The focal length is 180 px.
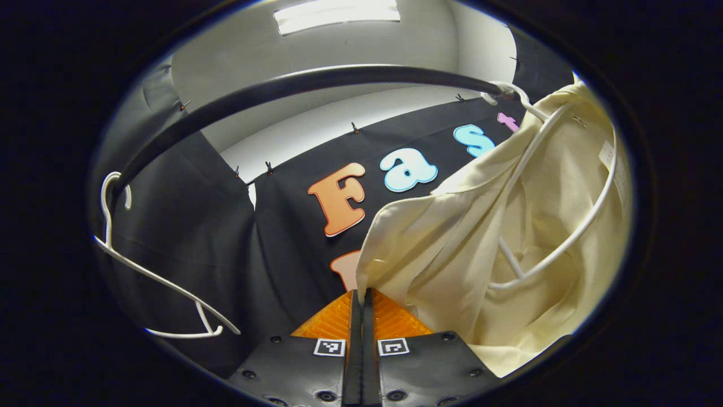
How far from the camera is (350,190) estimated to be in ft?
2.472

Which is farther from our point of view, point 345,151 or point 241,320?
point 345,151

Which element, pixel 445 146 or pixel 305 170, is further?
pixel 305 170

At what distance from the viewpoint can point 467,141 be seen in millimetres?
657

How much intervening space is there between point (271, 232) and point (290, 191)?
246mm

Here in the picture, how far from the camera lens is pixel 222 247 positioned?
20.72 inches

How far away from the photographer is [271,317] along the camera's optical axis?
52.5 centimetres

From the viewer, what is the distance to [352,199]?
2.402 feet

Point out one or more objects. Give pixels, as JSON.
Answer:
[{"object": "dark rail", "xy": [294, 85]}, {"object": "empty white hanger", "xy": [168, 284]}, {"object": "cream garment", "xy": [452, 249]}]

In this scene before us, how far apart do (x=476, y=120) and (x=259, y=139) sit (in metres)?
1.541

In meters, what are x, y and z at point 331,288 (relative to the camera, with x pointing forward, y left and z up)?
(0.643, 0.120, -0.370)

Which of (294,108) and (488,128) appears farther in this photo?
(294,108)

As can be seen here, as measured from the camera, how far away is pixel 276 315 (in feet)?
1.800

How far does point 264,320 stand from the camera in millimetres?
496

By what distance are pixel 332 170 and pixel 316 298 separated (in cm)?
65.4

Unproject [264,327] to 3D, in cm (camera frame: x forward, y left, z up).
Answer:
(47.0, 37.8, -53.6)

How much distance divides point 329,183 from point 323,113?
36.04 inches

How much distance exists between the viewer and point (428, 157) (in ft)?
2.323
